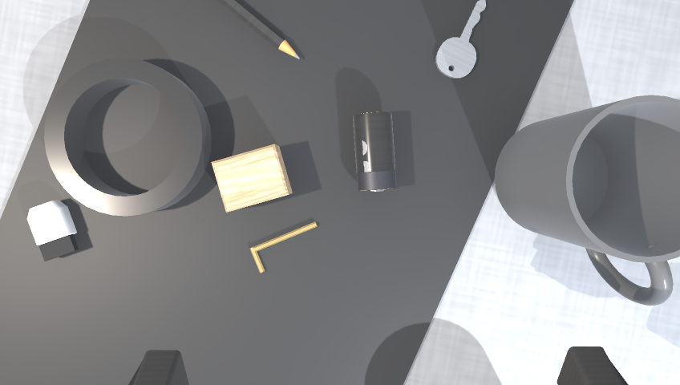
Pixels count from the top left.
Q: How far back from the lens is the hex key at pixel [277, 241]?
A: Close to 34.8cm.
Q: Please give distance of the plug at pixel [53, 229] from pixel [167, 262].
A: Around 7.6cm.
Q: Give the 3D distance separating the battery at pixel [374, 151] and the block at pixel [252, 177].
A: It's about 8.0cm.
Q: What's the depth of the block at pixel [252, 177] in this frame?
A: Around 32.1cm.
